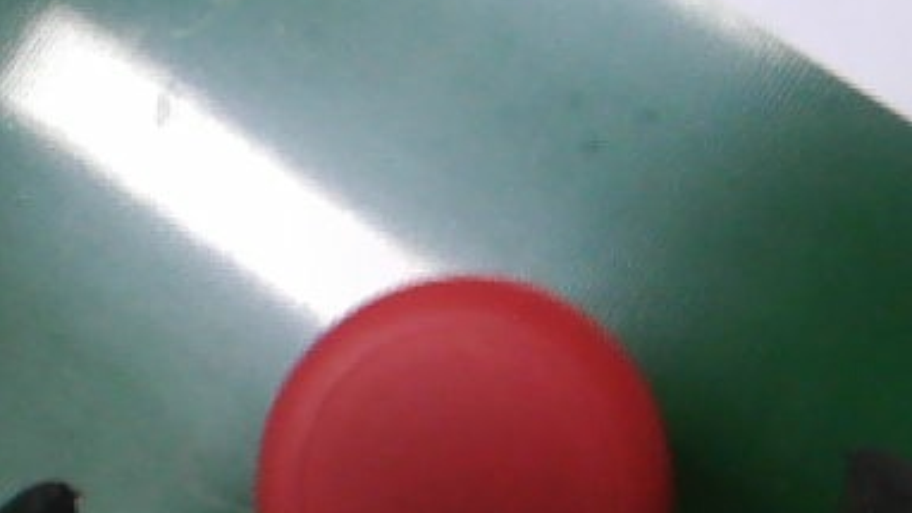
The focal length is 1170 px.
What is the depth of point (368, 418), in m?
0.12
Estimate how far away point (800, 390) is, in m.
0.18
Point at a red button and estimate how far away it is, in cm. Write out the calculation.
Position in the image: (464, 487)
Opposite edges: (259, 497), (669, 497)
Apparent size = 669 - 259 = 410 px
Physical size ≈ 4.2 cm
Distance from the camera = focal length * physical size / apparent size = 1170 * 4.2 / 410 = 12.0 cm
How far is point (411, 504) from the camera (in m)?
0.12
